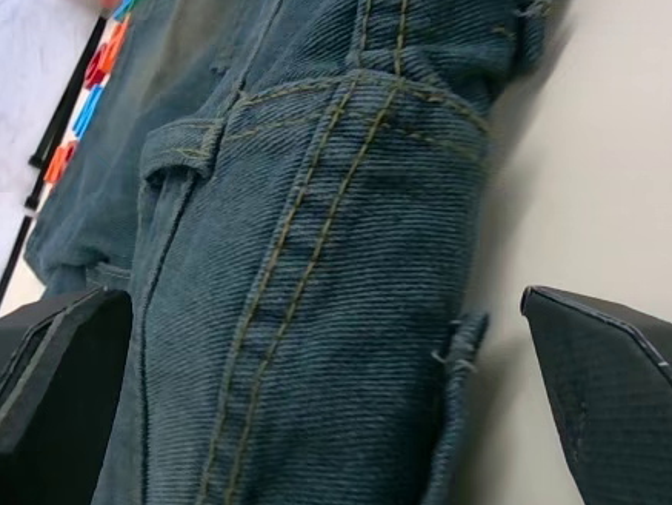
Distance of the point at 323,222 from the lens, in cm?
Close to 10.9 cm.
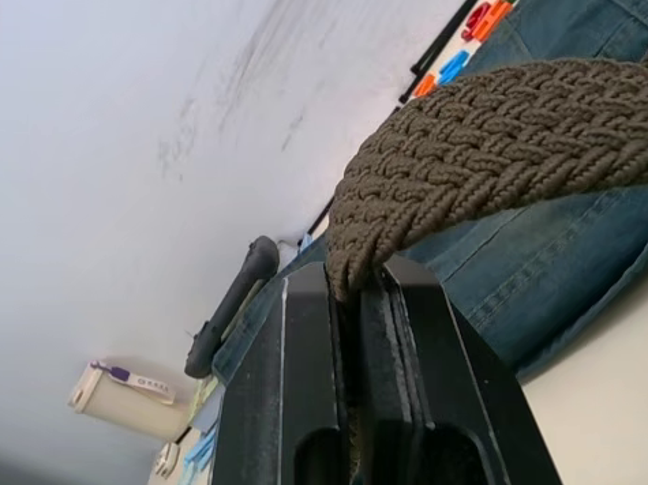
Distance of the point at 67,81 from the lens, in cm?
Close to 69.5 cm.
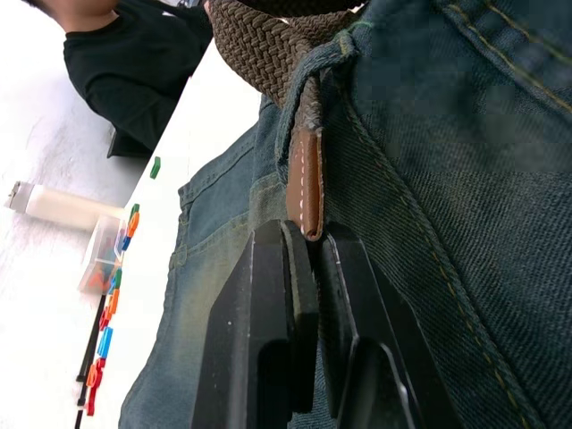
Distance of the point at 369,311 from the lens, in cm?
Close to 6.3 cm.
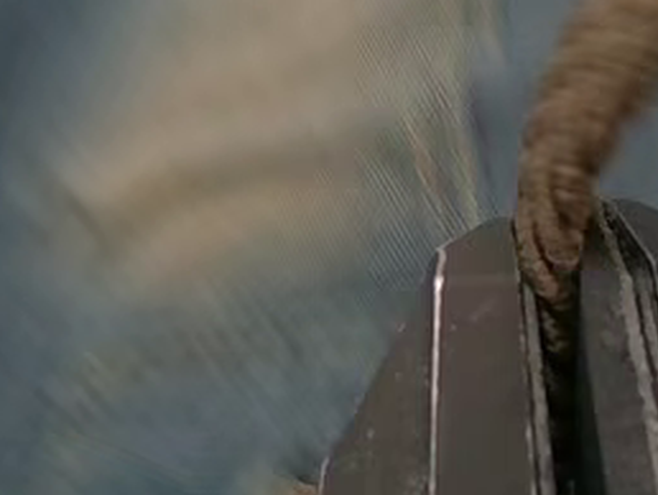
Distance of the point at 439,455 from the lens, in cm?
Close to 6.4 cm.
